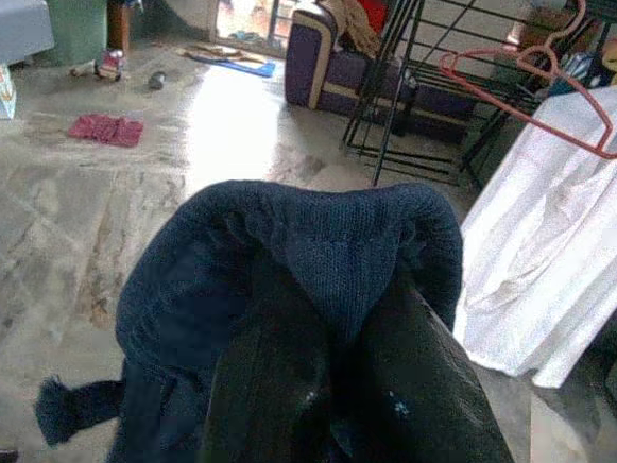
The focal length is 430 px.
nearer item, the surface at <586, 237> vs the surface at <241, 186>:
The surface at <241, 186>
distance from camera to the surface at <103, 277>:
101.8 cm
depth of the surface at <289, 299>:
6.3 cm
estimated 3D distance, the surface at <4, 48> to the surface at <53, 238>:
82.8 cm
the surface at <4, 48> camera range:
36.9 cm
far object the surface at <606, 66> vs the surface at <53, 238>:
The surface at <606, 66>
